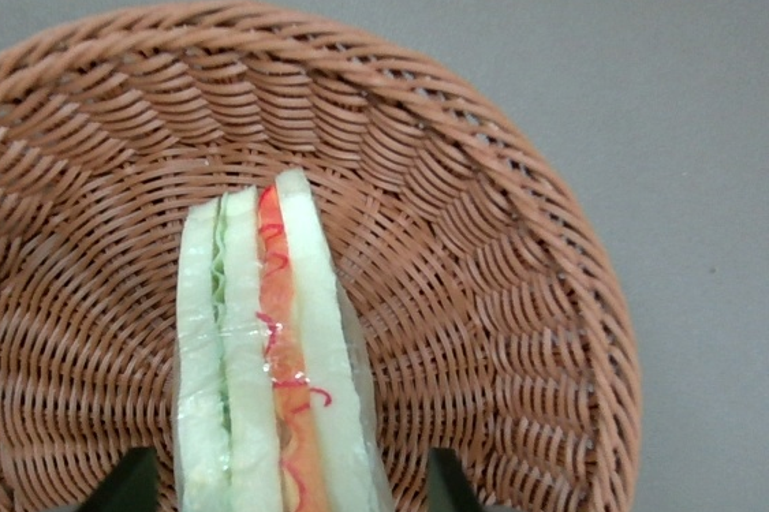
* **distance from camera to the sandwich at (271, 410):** 13.8 centimeters.
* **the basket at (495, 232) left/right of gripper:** Right.
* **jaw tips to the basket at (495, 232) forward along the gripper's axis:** 3.9 centimeters.
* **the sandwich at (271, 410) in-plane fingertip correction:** Left 0.5 centimeters, then up 2.6 centimeters.
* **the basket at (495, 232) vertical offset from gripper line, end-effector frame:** Up 6.9 centimeters.
